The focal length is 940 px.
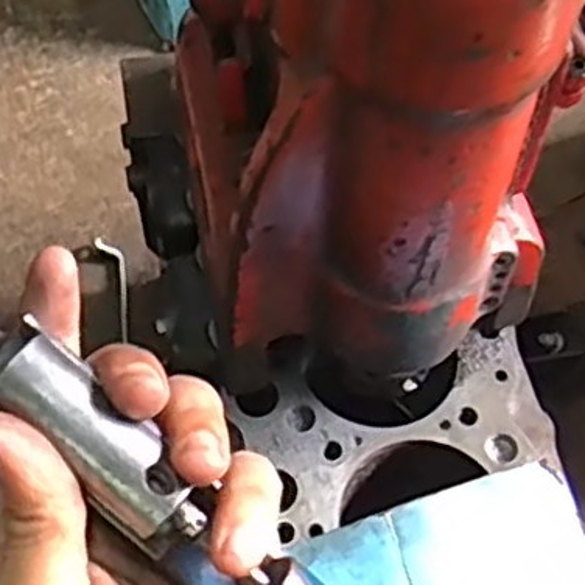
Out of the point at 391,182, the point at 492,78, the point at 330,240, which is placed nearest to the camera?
the point at 492,78

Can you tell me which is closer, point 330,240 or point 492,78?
point 492,78

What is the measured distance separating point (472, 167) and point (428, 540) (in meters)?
0.228

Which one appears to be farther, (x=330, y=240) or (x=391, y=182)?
(x=330, y=240)

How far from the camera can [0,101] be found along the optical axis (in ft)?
3.566

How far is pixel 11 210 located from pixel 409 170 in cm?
72.7

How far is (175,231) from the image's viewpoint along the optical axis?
0.633 metres

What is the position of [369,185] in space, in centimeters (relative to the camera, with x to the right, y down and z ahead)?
(3.2, -4.4, 38.4)

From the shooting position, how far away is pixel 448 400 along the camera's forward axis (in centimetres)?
56.4

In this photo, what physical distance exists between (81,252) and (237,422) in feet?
1.542

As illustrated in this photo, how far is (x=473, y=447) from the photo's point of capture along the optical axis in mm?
548

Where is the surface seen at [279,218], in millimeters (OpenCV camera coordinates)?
(-6, -34, 418)

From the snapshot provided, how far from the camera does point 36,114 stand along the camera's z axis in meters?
1.076

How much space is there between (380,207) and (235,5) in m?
0.102

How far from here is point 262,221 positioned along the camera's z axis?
0.420 metres

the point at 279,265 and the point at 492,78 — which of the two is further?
the point at 279,265

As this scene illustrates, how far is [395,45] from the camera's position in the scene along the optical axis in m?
0.308

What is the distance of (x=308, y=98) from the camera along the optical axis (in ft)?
1.189

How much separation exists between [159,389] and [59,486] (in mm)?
33

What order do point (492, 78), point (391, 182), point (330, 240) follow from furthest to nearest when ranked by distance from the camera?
1. point (330, 240)
2. point (391, 182)
3. point (492, 78)

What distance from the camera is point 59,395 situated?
0.790 ft

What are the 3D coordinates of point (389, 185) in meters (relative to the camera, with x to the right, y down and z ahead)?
(0.040, -0.044, 0.378)

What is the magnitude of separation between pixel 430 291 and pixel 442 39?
0.159m
